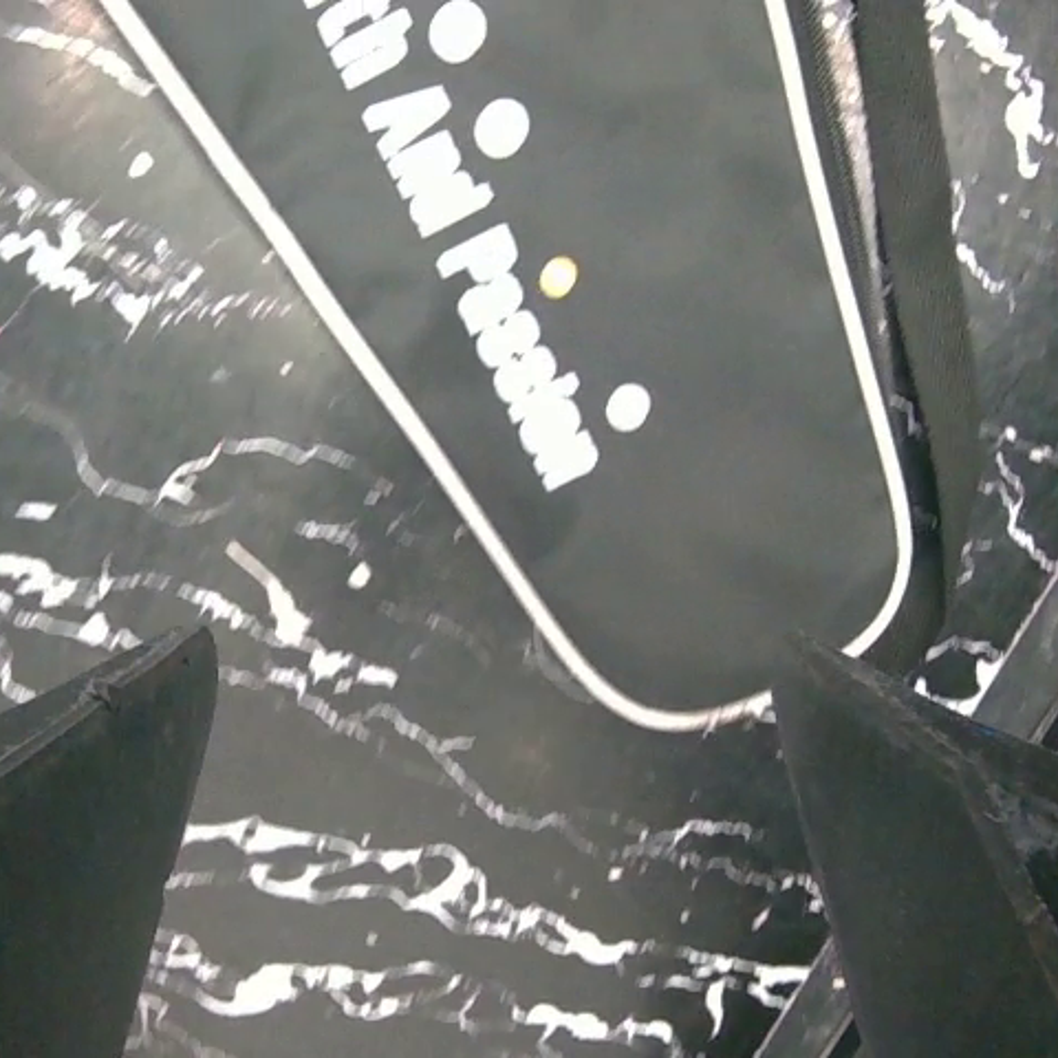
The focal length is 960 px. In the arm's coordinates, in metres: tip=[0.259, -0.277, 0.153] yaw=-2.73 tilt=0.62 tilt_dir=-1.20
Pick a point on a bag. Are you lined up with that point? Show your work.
Bag: at (538, 177)
Going straight down, the gripper lands at: (487, 493)
Offset right in the image ≈ 0.013 m
Offset up in the image ≈ 0.082 m
Image right, in the arm's axes = (cos(yaw), sin(yaw)) = (cos(-2.73), sin(-2.73)) = (-0.916, -0.400)
Image up, in the arm's axes = (-sin(yaw), cos(yaw)) = (0.400, -0.916)
Move = offset right × image right + offset up × image up = 0.013 × (-0.916, -0.400) + 0.082 × (0.400, -0.916) = (0.021, -0.080) m
New position = tip + move = (0.259, -0.277) + (0.021, -0.080) = (0.280, -0.357) m
Distance to move = √(0.021² + (-0.080)²) = 0.083 m
Lined up (within 0.02 m)? 0.083 ≥ 0.02, so no
